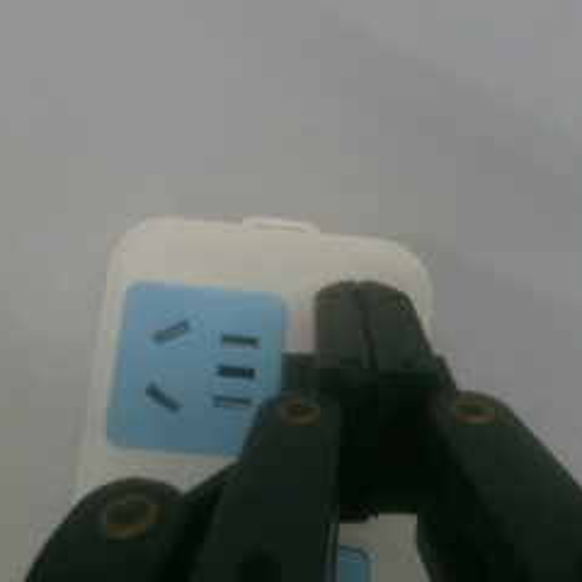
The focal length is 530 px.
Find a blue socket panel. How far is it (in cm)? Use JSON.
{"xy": [195, 367], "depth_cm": 11.0}
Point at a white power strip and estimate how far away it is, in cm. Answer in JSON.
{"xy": [158, 292], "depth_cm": 11.2}
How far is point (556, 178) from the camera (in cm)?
15.3
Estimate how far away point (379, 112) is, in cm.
15.2
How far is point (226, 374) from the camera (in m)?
0.11
